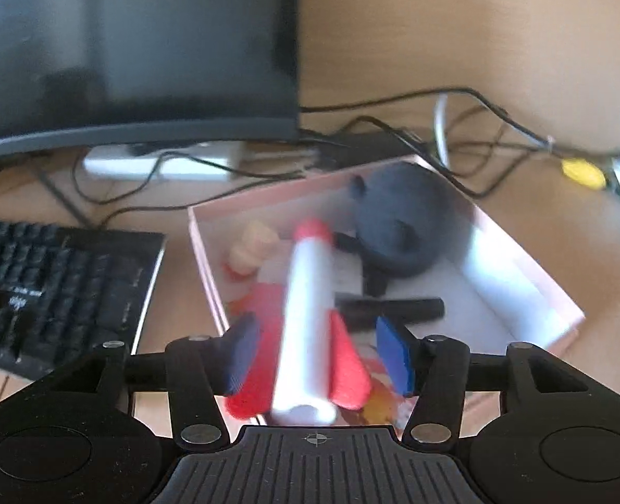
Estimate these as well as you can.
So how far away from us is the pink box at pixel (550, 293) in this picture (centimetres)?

21.7 cm

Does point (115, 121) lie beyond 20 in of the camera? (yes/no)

No

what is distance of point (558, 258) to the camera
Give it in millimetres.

324 mm

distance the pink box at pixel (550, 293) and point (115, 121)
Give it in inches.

13.8 in

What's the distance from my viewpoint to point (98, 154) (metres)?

0.388 m

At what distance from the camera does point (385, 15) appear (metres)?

0.342 m

